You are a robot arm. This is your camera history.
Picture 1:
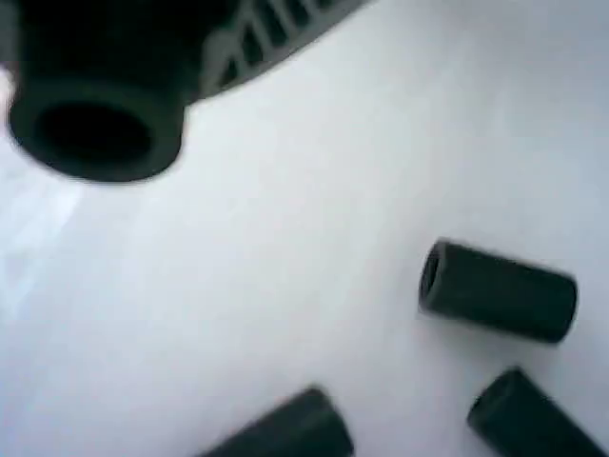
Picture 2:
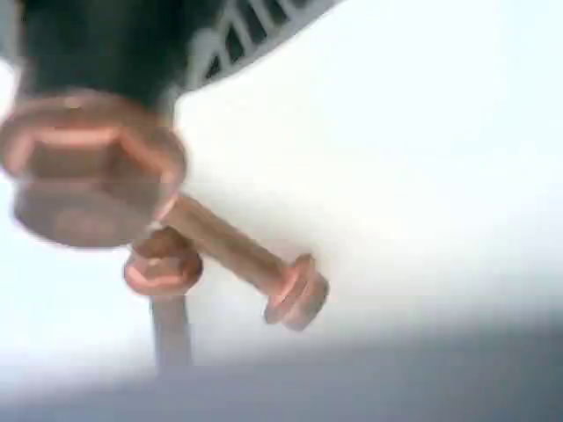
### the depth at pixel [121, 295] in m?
0.210

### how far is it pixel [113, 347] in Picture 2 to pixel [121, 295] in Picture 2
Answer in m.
0.027

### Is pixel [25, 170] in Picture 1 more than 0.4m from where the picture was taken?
no

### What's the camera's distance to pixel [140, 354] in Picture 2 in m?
0.195

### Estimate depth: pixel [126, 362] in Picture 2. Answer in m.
0.191

